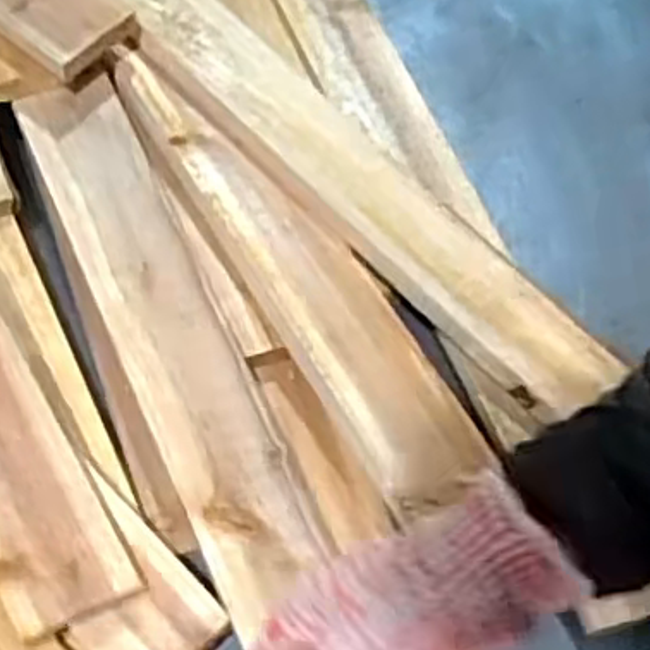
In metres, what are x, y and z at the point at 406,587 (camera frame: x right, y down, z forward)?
(0.029, 0.096, 0.377)

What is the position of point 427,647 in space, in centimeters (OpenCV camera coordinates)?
(3.6, 11.6, 37.1)

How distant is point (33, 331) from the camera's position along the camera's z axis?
557 millimetres

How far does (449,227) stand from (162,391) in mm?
189

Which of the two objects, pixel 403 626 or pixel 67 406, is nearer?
pixel 403 626

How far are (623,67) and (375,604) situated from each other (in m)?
0.486

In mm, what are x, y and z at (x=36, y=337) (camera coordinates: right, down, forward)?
(-158, 7, 555)

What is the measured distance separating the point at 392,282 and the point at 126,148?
172 mm

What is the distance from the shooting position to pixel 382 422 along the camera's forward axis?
0.524 metres

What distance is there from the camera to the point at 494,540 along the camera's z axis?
1.259ft

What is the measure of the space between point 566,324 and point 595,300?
60mm

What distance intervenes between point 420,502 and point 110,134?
0.919 feet

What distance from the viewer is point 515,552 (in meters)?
0.381

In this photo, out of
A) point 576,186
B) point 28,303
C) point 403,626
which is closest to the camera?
point 403,626

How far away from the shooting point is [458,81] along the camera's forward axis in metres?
0.721

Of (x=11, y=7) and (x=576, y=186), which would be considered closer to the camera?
(x=11, y=7)

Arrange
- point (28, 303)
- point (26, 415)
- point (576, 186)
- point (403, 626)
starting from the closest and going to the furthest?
point (403, 626) → point (26, 415) → point (28, 303) → point (576, 186)

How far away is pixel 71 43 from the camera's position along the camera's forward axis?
59.8cm

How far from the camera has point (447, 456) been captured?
515 millimetres

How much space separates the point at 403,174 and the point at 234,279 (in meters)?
0.119

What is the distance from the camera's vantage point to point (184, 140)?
0.604 meters

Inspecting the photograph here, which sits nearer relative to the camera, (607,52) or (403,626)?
(403,626)

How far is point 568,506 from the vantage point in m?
0.385
